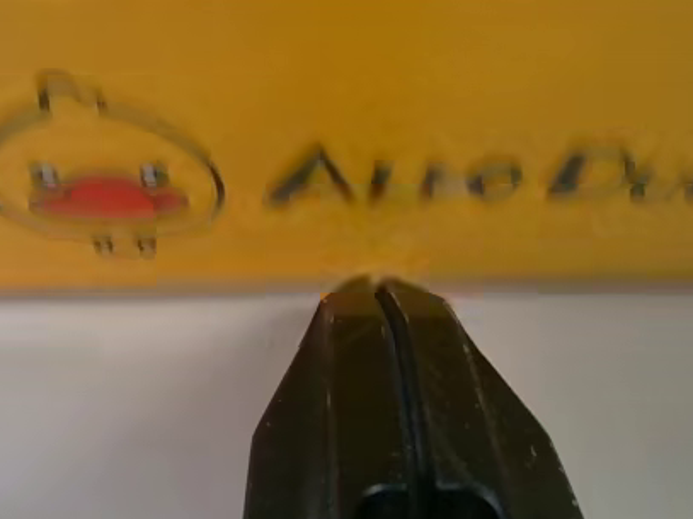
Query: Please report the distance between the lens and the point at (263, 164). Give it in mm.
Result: 75 mm
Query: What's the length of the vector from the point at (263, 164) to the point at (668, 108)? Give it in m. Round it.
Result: 0.04 m
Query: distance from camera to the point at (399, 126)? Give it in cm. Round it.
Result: 7 cm
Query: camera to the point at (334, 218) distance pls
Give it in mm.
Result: 85 mm
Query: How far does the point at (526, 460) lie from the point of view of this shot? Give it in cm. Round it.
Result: 6 cm
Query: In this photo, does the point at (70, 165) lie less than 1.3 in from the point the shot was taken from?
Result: no
